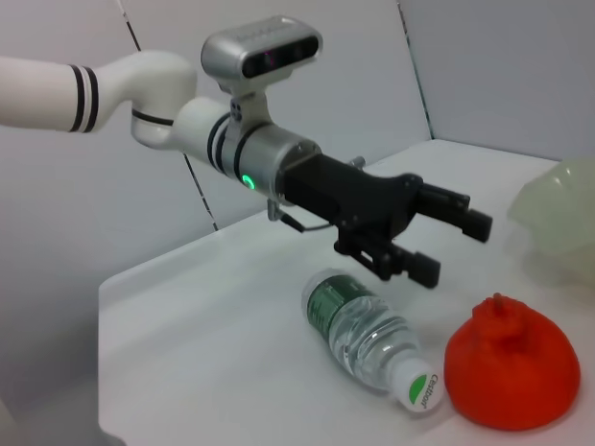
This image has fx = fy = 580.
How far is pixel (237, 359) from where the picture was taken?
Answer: 21.7 inches.
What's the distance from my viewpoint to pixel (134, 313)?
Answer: 28.9 inches.
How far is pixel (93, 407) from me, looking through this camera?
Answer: 36.8 inches.
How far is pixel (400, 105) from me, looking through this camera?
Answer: 38.2 inches.
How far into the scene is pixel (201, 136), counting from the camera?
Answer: 19.1 inches.
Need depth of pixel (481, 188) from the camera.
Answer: 29.2 inches.
